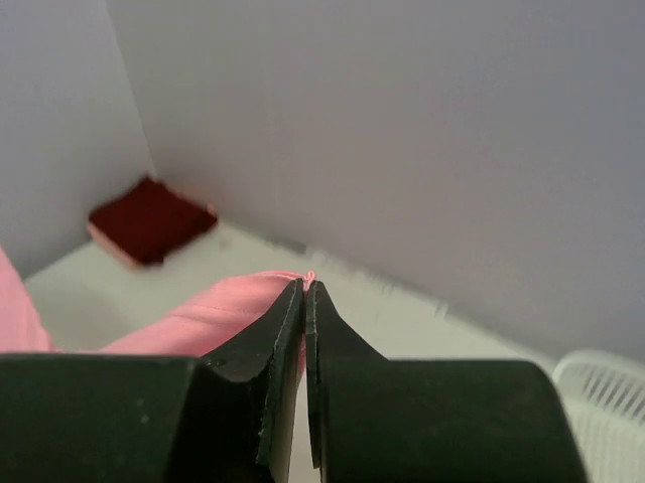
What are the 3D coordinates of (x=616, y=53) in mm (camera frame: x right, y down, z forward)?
(322, -213, 428)

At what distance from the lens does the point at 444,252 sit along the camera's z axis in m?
0.677

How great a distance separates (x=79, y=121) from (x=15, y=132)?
0.119 meters

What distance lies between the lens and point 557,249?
56.9 centimetres

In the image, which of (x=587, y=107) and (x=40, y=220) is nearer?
(x=587, y=107)

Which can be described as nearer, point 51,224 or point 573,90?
point 573,90

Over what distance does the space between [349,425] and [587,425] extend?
2.377ft

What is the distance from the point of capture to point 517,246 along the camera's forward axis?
601 millimetres

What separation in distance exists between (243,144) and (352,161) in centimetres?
25.0

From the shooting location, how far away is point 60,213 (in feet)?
2.793

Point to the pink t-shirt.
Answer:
(217, 312)

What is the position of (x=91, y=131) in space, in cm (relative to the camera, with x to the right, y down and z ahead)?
(-50.3, -25.3, 84.8)

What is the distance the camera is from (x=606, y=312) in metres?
0.576

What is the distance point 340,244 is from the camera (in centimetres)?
80.1

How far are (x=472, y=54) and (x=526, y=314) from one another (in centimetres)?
41.4

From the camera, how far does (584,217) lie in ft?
1.736

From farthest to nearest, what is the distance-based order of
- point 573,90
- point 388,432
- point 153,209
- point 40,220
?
point 153,209, point 40,220, point 573,90, point 388,432

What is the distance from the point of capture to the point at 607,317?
579 mm
